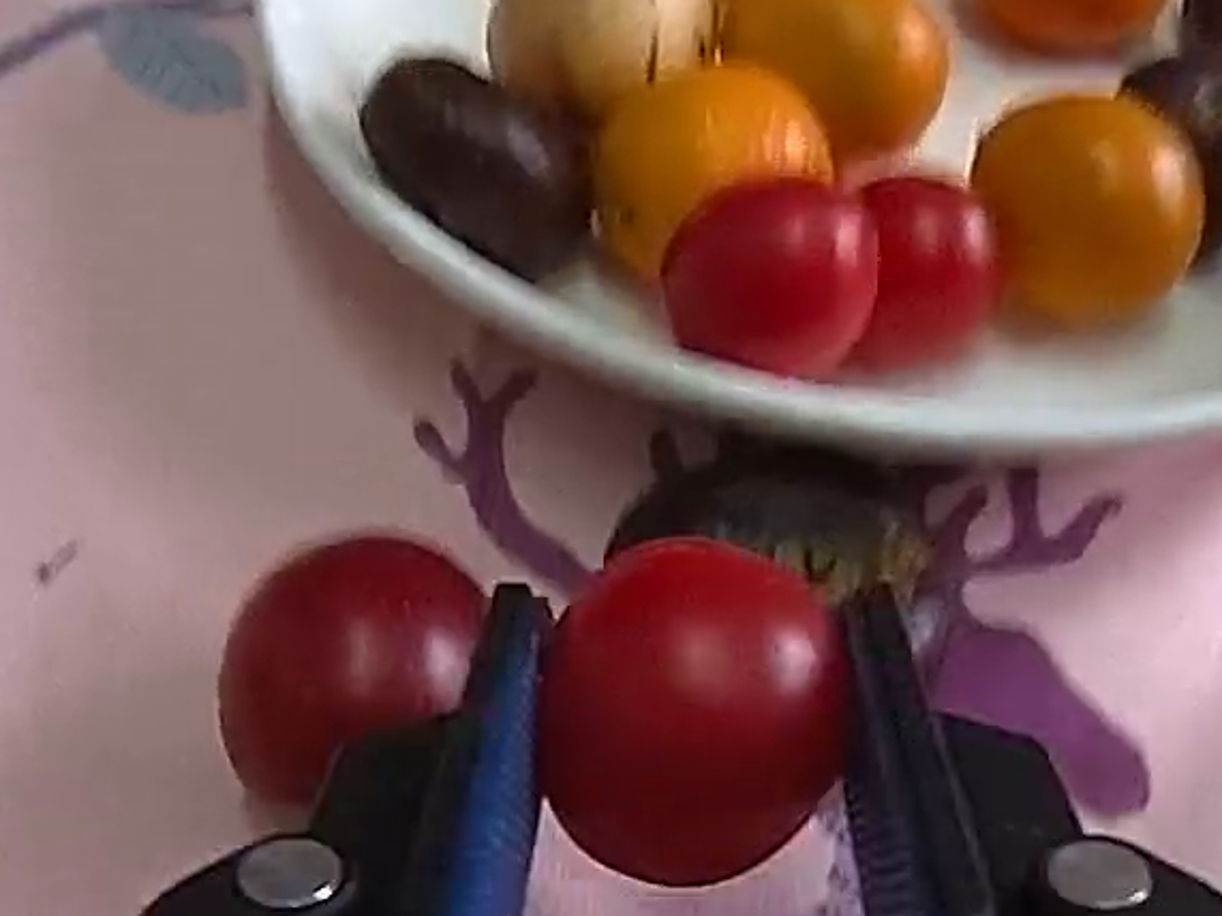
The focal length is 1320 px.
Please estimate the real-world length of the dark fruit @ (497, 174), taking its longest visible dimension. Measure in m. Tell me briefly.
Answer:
Somewhere around 0.039 m.
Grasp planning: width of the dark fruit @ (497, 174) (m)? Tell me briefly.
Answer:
Probably around 0.022 m.
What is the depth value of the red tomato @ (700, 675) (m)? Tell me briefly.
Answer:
0.113 m.
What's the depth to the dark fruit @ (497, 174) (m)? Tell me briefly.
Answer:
Depth: 0.192 m.
